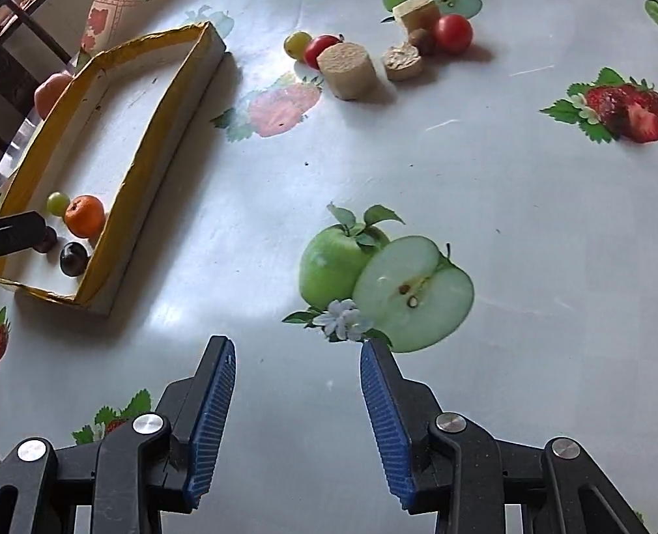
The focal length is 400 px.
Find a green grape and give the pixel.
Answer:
(58,204)

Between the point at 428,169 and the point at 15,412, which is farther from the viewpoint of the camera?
the point at 15,412

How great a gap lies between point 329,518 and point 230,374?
0.306 feet

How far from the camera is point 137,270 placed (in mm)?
260

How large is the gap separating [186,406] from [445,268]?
14.2 centimetres

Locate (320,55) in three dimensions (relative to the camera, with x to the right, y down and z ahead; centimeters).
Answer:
(-0.3, -15.2, 26.1)

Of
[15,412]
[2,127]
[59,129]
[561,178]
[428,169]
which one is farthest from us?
[2,127]

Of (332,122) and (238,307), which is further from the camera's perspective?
(332,122)

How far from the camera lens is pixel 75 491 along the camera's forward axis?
0.061 meters

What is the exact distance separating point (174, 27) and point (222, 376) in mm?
471

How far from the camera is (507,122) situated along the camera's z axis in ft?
0.716

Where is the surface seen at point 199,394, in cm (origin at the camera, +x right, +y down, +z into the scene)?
(-3.0, 3.1, 8.9)

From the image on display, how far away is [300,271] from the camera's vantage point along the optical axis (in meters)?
0.216

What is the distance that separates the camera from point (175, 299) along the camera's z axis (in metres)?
0.237

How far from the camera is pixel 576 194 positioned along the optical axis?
182 mm

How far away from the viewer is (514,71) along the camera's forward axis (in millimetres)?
235

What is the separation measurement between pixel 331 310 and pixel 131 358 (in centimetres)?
13.3

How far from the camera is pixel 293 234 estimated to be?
23.1cm
